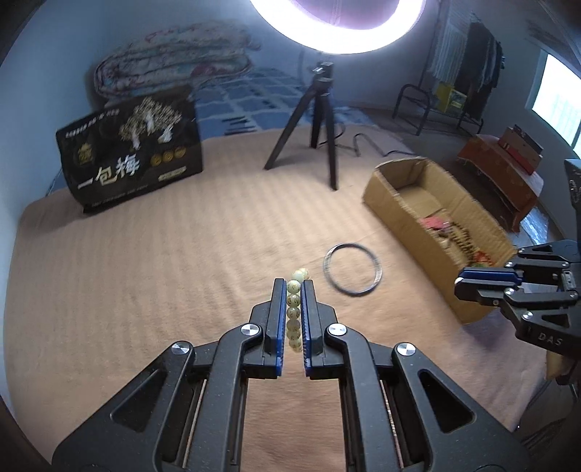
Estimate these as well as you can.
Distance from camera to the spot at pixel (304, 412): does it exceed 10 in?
nope
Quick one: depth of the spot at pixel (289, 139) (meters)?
0.455
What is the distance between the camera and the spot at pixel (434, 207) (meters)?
0.351
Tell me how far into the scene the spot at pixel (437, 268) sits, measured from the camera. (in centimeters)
23.4
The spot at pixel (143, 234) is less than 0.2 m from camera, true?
nope
